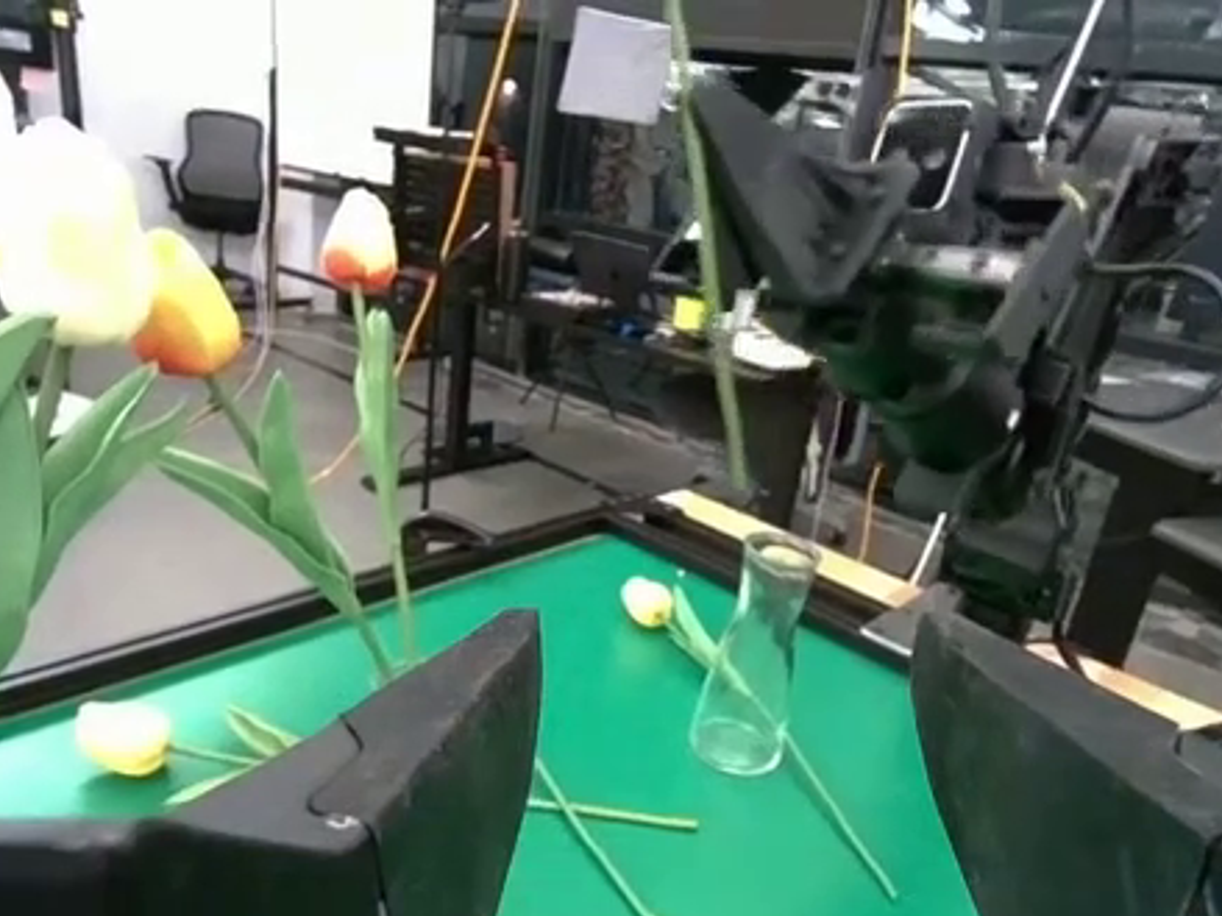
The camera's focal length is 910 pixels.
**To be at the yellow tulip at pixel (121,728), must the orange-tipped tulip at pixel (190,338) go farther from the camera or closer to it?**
Farther.

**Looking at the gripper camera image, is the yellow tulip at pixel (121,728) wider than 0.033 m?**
Yes.

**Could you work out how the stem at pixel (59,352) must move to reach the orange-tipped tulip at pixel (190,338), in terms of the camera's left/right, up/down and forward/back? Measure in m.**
0.018 m to the right, 0.009 m up and 0.029 m forward.

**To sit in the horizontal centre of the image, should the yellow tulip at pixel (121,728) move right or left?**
Right.

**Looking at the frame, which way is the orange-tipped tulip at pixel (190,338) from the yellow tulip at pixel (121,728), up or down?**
Up.

